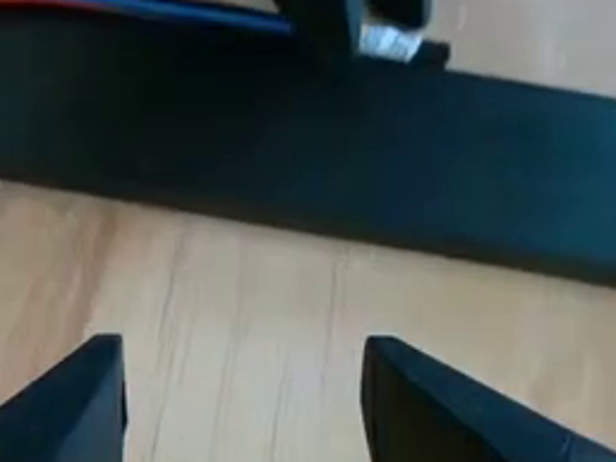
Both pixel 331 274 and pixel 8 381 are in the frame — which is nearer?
pixel 8 381

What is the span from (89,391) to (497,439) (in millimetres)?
41

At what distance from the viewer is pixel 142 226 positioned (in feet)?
0.601

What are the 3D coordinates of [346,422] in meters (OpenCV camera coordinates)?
(0.008, 0.042, 0.173)

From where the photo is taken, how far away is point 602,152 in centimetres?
21.6

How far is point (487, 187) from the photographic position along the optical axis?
204 millimetres

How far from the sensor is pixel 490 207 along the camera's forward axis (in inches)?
7.96

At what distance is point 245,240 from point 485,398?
0.347ft

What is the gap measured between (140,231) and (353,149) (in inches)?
2.30

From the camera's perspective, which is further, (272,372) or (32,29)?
(32,29)

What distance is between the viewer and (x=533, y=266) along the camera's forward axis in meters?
0.200

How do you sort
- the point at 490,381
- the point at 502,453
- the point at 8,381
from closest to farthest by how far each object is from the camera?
the point at 502,453, the point at 8,381, the point at 490,381

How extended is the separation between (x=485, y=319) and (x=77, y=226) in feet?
0.323

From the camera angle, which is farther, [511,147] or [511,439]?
[511,147]

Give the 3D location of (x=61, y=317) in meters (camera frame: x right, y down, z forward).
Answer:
(-0.056, 0.020, 0.170)

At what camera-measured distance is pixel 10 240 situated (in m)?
0.175

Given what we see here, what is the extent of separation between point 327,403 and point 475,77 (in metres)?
0.100

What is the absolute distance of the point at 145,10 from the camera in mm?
208

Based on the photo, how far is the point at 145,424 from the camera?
0.538 feet

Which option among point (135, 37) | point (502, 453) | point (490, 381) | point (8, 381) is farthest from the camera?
point (135, 37)

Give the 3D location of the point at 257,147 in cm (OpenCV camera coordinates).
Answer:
(-1.3, -2.1, 19.7)

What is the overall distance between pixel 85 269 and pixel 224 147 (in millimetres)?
47

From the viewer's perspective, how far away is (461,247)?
197 millimetres
